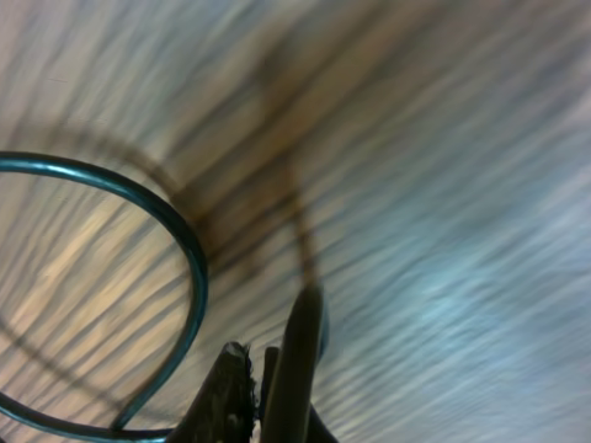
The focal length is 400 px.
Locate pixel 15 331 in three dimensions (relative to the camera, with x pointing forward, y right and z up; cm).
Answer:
(13.4, -10.0, -3.9)

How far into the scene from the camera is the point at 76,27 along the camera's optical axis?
88mm

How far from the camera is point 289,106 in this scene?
0.302 feet

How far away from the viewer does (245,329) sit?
0.123 metres

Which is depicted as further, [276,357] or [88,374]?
[88,374]

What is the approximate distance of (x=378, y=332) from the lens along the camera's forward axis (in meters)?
0.119

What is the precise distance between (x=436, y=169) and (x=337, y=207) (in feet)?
0.080

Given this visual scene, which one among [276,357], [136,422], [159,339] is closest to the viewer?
[276,357]

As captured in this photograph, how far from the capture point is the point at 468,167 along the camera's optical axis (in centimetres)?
9.5

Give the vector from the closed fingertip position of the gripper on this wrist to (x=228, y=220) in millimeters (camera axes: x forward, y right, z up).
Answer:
(12, -10, 35)

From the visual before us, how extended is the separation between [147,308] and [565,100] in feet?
0.396

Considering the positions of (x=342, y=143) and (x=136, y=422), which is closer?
(x=342, y=143)

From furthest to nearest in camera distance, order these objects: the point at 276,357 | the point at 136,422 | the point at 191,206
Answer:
the point at 136,422
the point at 191,206
the point at 276,357

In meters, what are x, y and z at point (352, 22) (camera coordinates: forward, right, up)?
(0.083, 0.012, 0.041)

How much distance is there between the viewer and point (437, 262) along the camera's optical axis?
107 mm

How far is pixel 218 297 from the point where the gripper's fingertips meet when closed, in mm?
30

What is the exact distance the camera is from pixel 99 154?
101mm

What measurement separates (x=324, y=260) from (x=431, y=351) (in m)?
0.043

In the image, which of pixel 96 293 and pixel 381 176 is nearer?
pixel 381 176

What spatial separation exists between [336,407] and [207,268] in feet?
0.215

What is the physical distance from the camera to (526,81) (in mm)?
86

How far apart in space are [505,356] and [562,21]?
0.282 feet

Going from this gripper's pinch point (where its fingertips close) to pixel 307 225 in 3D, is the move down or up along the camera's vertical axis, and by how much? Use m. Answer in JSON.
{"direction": "up", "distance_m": 0.033}

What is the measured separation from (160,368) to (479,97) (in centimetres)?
12.4

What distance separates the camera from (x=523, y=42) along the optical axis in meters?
0.083

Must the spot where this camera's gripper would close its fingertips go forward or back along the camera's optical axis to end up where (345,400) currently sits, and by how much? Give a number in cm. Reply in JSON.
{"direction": "forward", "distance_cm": 3.8}

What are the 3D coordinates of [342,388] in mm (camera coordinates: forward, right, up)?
(130, 15, -54)
